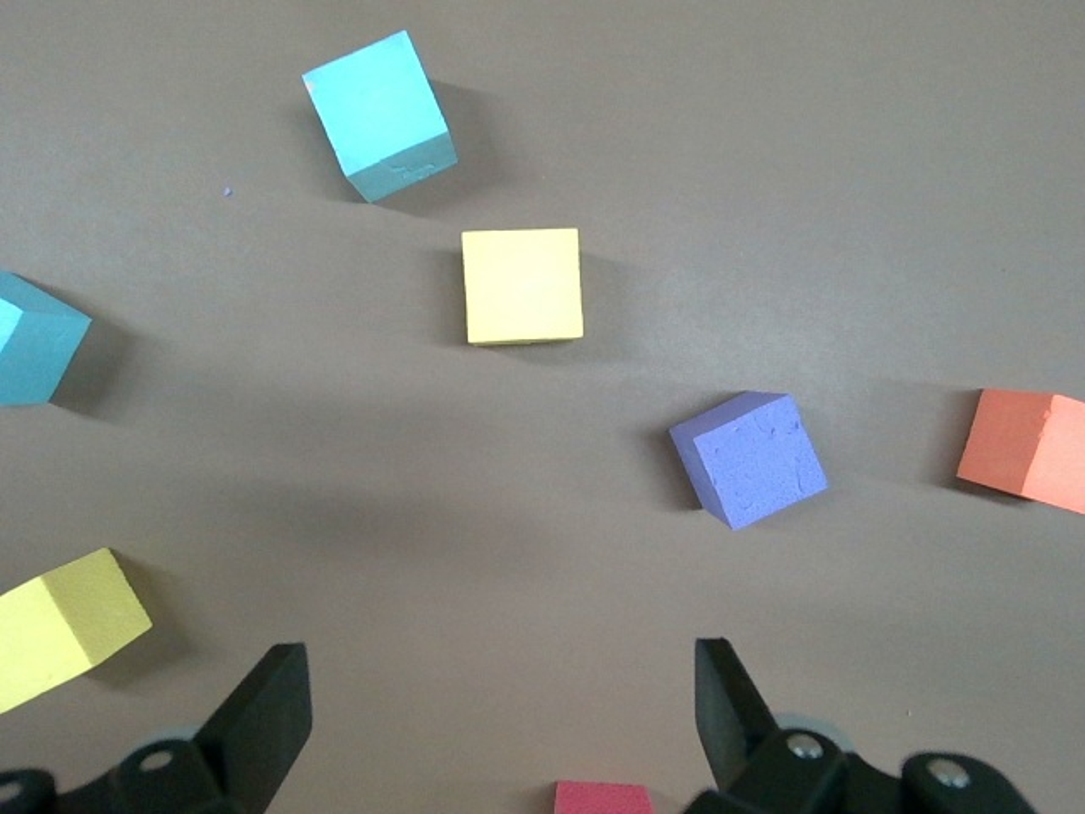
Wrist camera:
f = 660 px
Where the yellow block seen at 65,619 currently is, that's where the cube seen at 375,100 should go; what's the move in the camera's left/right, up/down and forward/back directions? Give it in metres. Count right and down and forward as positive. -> (-0.175, +0.283, +0.009)
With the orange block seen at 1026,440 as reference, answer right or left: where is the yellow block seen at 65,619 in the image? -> left
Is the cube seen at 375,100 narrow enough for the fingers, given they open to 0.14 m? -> Yes
